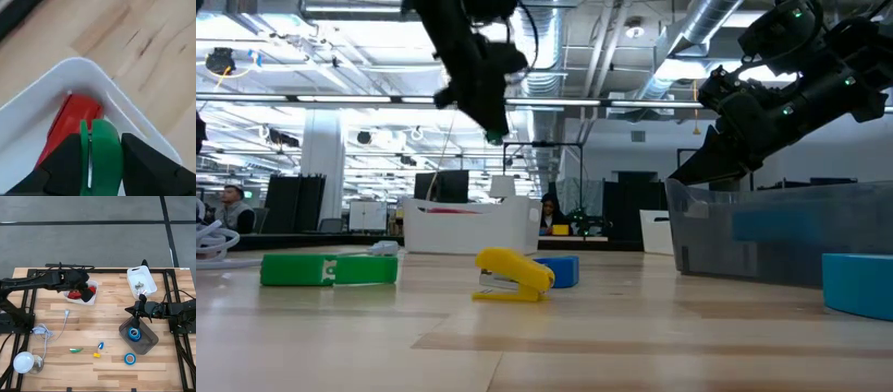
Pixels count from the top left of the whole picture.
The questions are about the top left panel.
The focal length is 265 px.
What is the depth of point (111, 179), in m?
0.093
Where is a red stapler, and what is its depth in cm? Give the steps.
Location: (66, 124)
Opposite edges: (42, 149), (94, 98)
Size in pixels = √((94 − 42)² + (149 − 98)²) = 73 px
Actual size ≈ 6.8 cm
Depth = focal length × actual size / size in pixels = 265 × 6.8 / 73 = 24.7 cm
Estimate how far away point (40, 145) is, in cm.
28.5
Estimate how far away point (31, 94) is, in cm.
23.5
